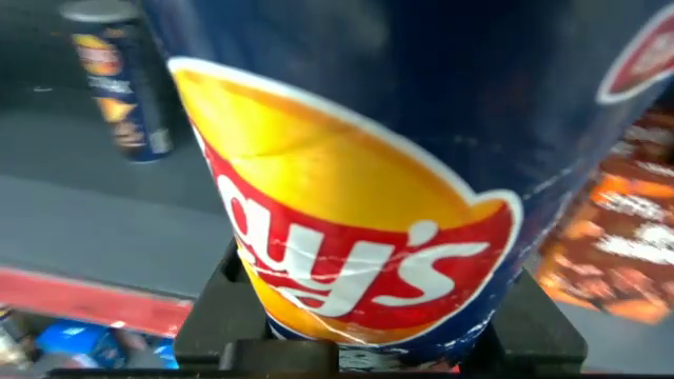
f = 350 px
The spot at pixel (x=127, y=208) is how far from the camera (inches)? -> Approximately 16.2 inches
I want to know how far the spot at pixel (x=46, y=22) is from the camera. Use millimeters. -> Approximately 477 millimeters
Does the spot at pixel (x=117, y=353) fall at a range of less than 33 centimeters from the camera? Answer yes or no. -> No
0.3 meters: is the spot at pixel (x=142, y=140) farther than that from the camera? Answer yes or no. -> Yes
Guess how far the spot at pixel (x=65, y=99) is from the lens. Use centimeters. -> Approximately 54.8 centimeters
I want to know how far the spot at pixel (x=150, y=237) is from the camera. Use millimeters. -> Approximately 386 millimeters
